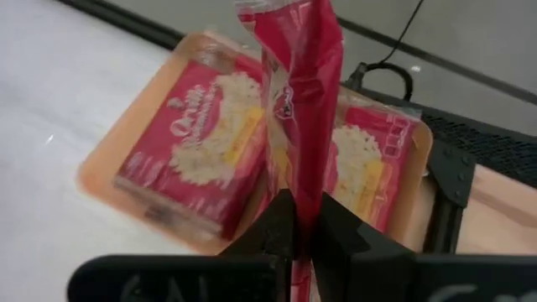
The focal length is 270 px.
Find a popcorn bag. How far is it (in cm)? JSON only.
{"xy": [190, 168], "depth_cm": 21.8}
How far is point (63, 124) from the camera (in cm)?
29.2
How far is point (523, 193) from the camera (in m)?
0.306
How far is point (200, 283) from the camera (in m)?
0.035
